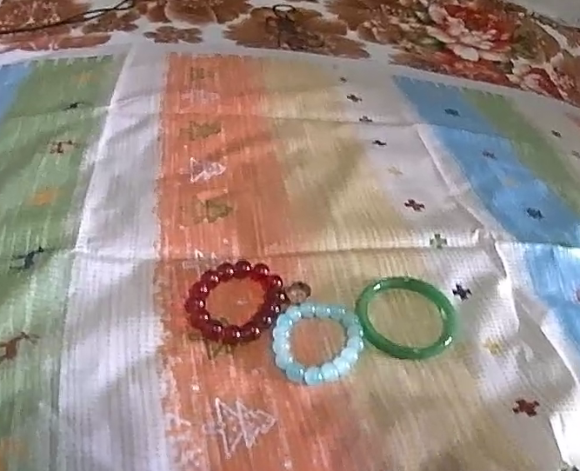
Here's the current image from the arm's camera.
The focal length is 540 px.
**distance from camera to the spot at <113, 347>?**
32.2 centimeters.

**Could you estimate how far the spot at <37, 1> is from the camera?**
78.5 centimeters.

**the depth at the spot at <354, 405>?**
31.2 centimeters.

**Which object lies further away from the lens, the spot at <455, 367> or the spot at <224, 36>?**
The spot at <224, 36>.

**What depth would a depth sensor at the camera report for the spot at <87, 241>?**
39.3 centimeters.

